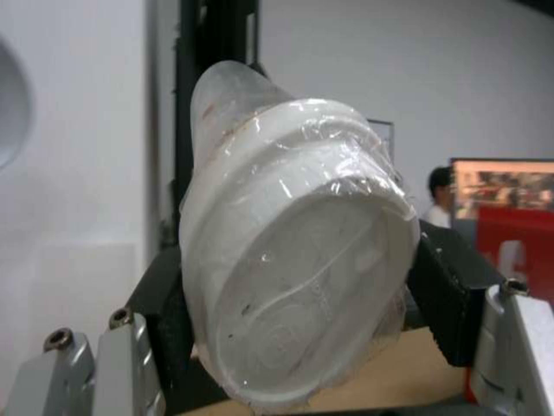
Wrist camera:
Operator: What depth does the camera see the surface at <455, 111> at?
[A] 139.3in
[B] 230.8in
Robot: [A]
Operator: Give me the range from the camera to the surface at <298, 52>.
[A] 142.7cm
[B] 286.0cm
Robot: [B]
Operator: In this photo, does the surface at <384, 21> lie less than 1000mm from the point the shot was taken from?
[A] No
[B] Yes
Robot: [A]
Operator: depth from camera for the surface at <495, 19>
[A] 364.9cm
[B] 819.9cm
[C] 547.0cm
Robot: [A]
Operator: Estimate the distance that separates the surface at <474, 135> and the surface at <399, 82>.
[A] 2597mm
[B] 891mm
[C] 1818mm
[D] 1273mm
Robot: [D]
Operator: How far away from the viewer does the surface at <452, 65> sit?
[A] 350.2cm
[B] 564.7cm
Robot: [A]
